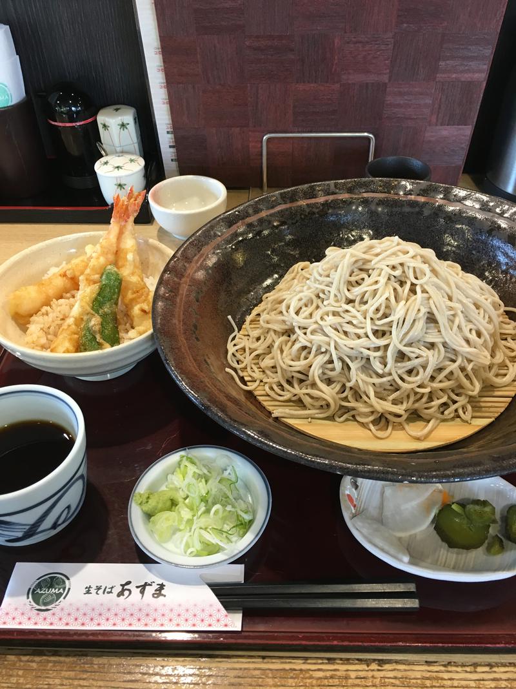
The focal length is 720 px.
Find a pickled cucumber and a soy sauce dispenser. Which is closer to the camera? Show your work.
Pickled cucumber: pixel (460, 527), depth ≈ 41.4 cm
Soy sauce dispenser: pixel (73, 133), depth ≈ 73.8 cm
Depths: 41.4 < 73.8
Closer to the camera: pickled cucumber
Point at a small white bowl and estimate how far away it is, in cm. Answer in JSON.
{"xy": [160, 480], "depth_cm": 44.9}
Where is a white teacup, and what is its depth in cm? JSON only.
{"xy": [186, 203], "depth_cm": 72.8}
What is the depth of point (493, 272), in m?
0.555
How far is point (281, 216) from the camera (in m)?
0.569
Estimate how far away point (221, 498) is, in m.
0.433
